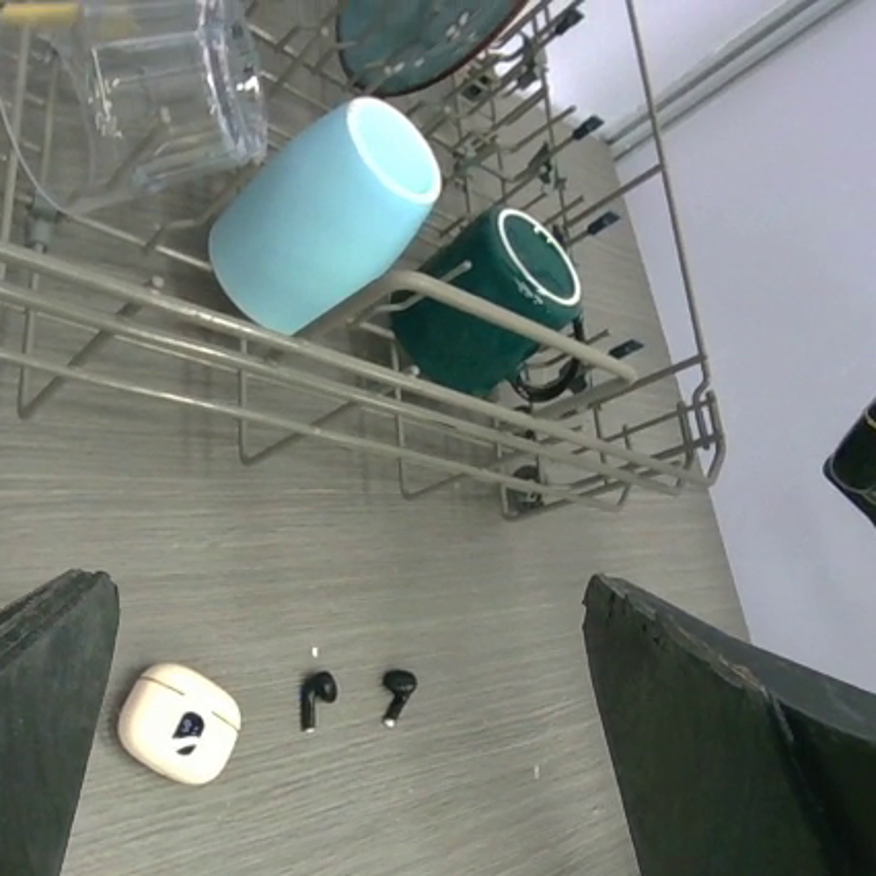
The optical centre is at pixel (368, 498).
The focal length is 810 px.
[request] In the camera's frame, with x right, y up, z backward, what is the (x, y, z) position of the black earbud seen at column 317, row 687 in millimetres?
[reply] (-26, -98, -416)
